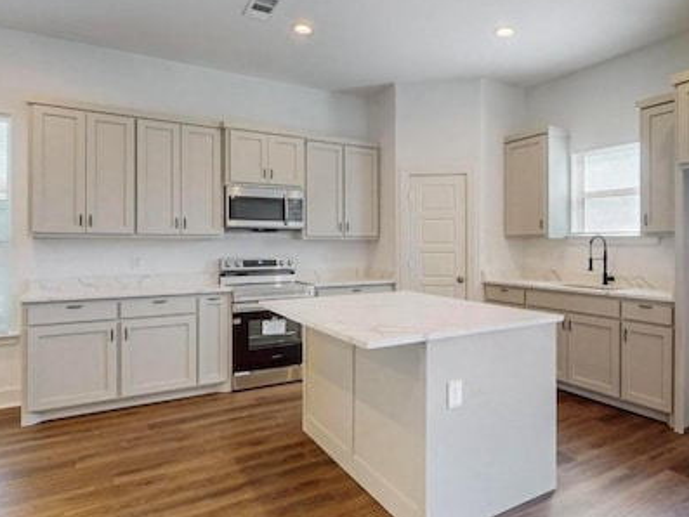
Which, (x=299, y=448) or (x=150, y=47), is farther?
(x=150, y=47)

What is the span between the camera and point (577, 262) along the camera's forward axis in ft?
14.5

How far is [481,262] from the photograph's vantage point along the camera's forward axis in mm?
4737

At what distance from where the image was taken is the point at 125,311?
12.3 ft

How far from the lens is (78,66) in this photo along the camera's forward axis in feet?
13.4

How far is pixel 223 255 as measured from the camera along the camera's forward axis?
185 inches

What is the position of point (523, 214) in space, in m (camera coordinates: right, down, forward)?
(1.81, -0.45, 4.63)

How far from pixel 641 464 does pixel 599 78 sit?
131 inches

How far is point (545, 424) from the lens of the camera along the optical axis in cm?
241

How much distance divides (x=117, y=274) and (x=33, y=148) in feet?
3.94

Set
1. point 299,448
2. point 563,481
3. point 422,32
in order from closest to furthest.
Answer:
1. point 563,481
2. point 299,448
3. point 422,32

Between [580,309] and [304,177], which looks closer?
[580,309]

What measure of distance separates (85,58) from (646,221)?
487 cm

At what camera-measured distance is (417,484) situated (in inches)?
82.5

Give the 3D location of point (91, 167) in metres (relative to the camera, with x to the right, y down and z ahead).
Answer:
(-2.06, -0.75, 3.94)

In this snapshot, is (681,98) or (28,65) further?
(28,65)

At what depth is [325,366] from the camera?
116 inches

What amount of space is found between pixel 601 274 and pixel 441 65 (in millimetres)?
2456

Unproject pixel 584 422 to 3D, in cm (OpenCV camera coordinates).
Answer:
(173, 117, 334)

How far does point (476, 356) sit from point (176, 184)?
3.17 metres

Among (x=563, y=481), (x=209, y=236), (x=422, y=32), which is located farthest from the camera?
(x=209, y=236)

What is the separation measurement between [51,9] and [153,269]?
2.17m

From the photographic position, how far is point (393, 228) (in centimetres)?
493
